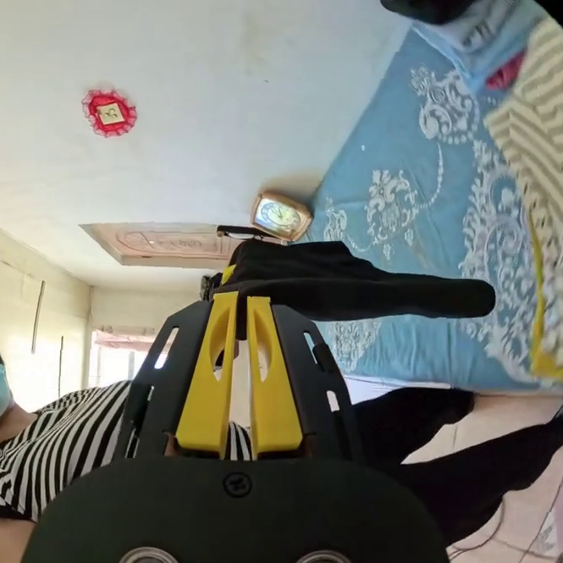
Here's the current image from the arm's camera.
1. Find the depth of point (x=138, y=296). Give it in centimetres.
358.8 cm
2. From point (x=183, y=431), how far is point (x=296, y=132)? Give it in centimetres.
136.5 cm
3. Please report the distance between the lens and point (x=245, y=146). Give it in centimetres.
122.1 cm
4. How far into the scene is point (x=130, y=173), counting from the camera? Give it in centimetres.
130.4 cm
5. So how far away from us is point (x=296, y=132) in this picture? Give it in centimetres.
113.5 cm
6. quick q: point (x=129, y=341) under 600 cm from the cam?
yes
